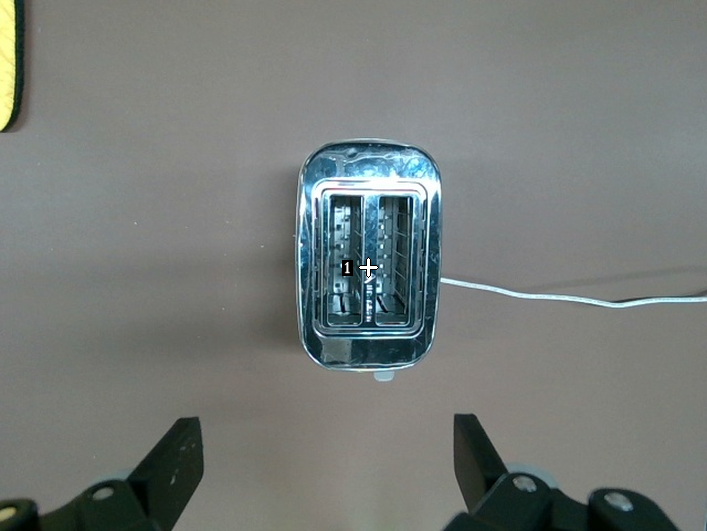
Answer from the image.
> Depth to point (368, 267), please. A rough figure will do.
0.45 meters
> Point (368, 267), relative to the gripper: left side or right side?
Right
